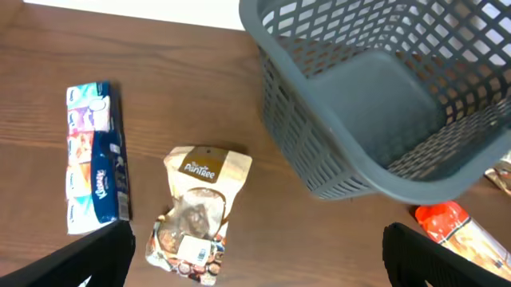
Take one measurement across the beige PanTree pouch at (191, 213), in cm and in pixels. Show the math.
Physical size ≈ 20.7 cm
Edges: (175, 272), (211, 148)
Apparent size = √((211 - 175)² + (272 - 148)²) = 129 px
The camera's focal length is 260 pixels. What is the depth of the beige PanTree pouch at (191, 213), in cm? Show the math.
Distance = focal length · physical size / apparent size = 260 · 20.7 / 129 = 41.7 cm
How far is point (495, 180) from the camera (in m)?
0.527
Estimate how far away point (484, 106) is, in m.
0.469
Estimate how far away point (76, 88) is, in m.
0.473
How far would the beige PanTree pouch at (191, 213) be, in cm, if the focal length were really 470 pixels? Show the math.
Distance = focal length · physical size / apparent size = 470 · 20.7 / 129 = 75.4 cm
